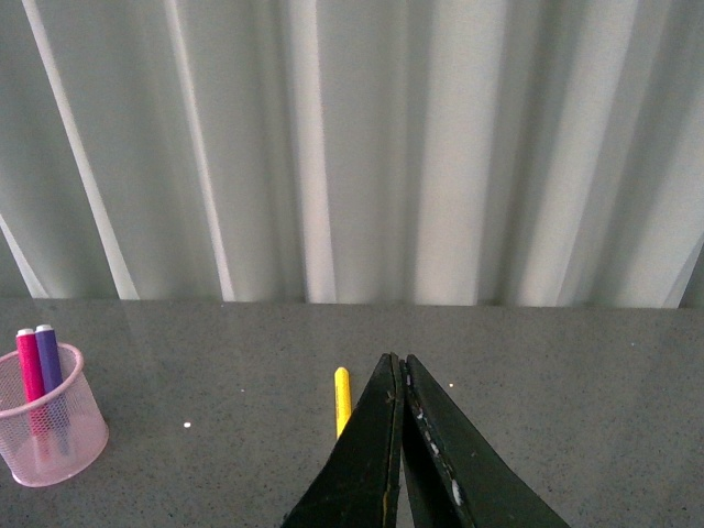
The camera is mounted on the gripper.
Distance from camera to the point at (158, 223) minus distance to the point at (88, 438): what is it? Tell me briefly.

0.229 m behind.

Who is nearer to the camera, the point at (4, 255) or the point at (262, 105)? Tell me briefly.

That's the point at (262, 105).

Is the point at (477, 363) in excess of 0.3 m from the lens? (Y/N)

Y.

Tell me the distance from the viewpoint to the point at (449, 285). Tell me briefly.

Looks like 0.635 m.

